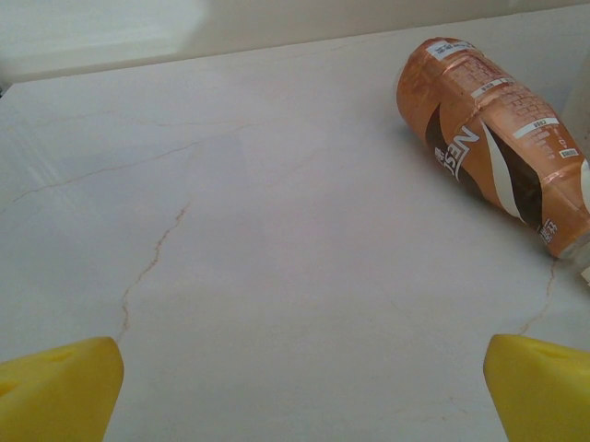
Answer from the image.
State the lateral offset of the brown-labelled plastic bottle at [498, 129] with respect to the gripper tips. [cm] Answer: 9.6 cm right.
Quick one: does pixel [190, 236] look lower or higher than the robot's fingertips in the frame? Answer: Higher.
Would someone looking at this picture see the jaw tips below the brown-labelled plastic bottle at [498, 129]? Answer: Yes.
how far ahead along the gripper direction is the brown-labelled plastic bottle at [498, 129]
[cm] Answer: Approx. 10.9 cm.
